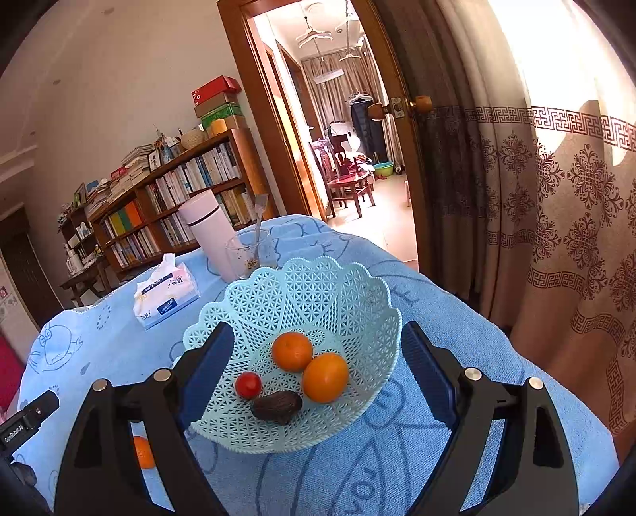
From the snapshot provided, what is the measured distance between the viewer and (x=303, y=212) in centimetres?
144.4

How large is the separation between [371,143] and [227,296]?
4.459 metres

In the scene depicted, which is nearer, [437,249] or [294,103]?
[437,249]

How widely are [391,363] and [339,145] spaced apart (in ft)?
10.070

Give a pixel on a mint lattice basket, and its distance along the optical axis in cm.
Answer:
(318, 289), 27.8 cm

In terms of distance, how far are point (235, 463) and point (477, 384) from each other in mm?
197

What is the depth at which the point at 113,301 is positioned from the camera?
442mm

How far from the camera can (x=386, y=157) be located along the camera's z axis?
4.134m

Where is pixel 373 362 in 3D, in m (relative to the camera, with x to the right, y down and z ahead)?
(0.048, 0.083, 0.184)

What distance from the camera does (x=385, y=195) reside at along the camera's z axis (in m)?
3.086

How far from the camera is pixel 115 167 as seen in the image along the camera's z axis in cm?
133.8

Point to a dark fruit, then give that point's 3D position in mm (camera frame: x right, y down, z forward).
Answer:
[276,405], at (-29, 112, 163)

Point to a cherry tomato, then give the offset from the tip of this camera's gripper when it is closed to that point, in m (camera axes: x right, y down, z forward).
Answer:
(247,384), offset (-0.062, 0.076, 0.068)

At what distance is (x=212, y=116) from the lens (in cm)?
106.7

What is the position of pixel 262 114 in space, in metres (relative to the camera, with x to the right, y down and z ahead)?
(-0.294, -0.820, 1.182)

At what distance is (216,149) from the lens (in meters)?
1.145

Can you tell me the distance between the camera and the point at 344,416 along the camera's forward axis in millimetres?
141

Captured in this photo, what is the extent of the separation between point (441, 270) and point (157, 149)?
1725 millimetres

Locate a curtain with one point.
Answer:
[556, 238]

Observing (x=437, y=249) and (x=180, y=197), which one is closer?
(x=437, y=249)

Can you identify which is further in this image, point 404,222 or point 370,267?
point 404,222
